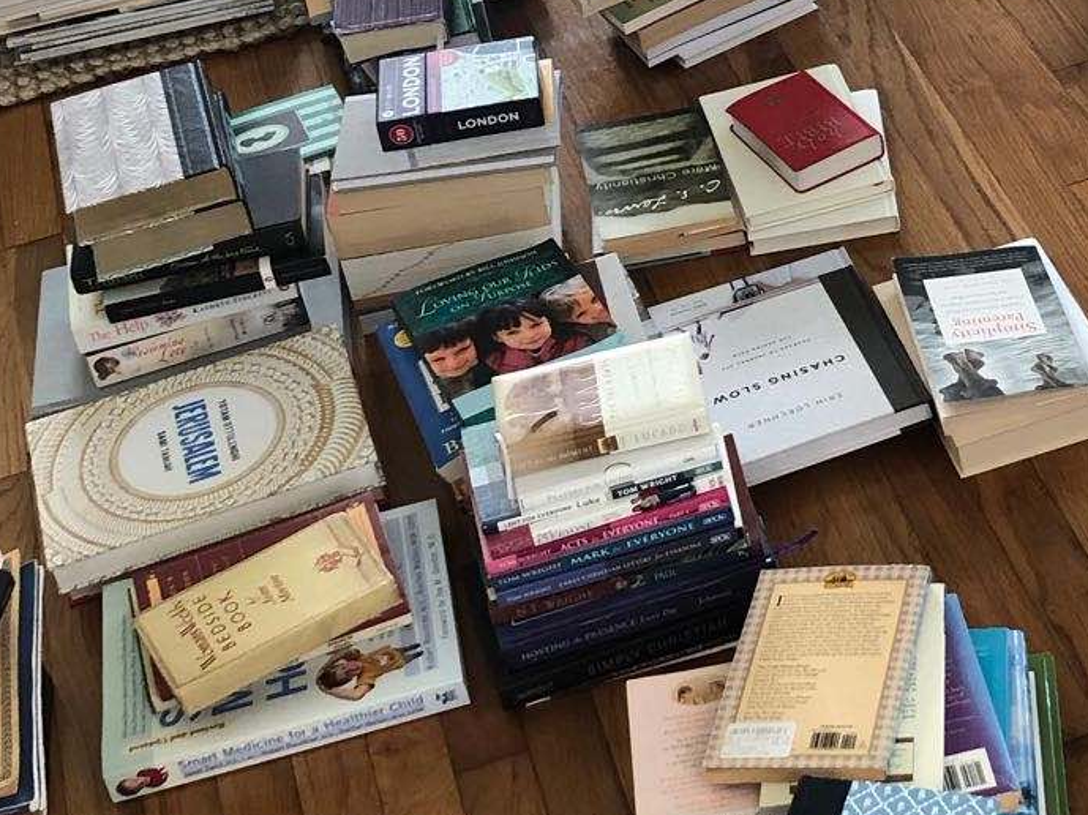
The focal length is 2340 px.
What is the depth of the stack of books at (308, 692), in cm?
197.2
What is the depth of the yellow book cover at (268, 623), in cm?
196.3
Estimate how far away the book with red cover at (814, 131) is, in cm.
236.2
